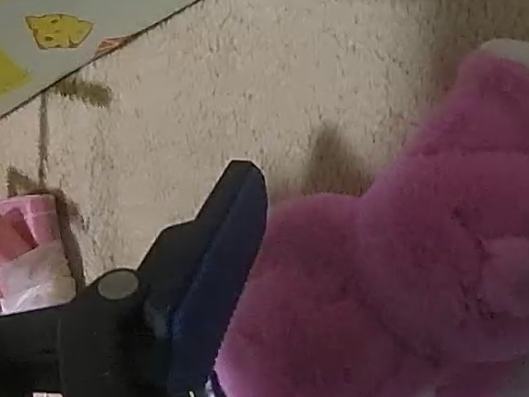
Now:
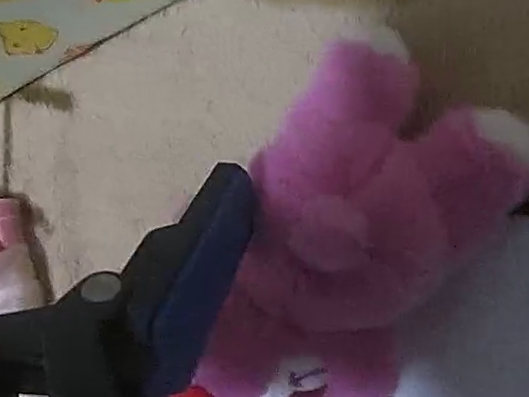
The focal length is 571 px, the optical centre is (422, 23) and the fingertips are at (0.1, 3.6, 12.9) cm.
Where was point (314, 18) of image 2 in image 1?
[359, 8]
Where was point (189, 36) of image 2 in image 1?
[229, 28]
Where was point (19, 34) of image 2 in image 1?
[51, 27]
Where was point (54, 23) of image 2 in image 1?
[87, 16]
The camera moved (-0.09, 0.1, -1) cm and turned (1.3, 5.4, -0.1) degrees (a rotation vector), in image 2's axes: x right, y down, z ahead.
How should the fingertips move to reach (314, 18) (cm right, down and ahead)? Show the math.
In image 1: (359, 8)
Lens distortion: too large to triangulate
Depth ~ 17.1 cm
Right of the camera = (x - centre x) * depth / focal length = (314 - 422) * 17.1 / 571 = -3.2 cm
Down from the camera = (y - centre y) * depth / focal length = (18 - 23) * 17.1 / 571 = -0.1 cm
Offset = (right, down, depth) - fingertips = (-3.2, -0.1, 17.1) - (0.1, 3.6, 12.9) = (-3.3, -3.7, 4.2) cm
Between the fingers? no
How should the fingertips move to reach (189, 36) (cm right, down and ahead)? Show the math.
In image 1: (229, 28)
Lens distortion: too large to triangulate
Depth ~ 18.0 cm
Right of the camera ~ -7.8 cm
Down from the camera ~ 0.4 cm
Offset = (right, down, depth) - fingertips = (-7.8, 0.4, 18.0) - (0.1, 3.6, 12.9) = (-7.9, -3.2, 5.1) cm
Between the fingers? no
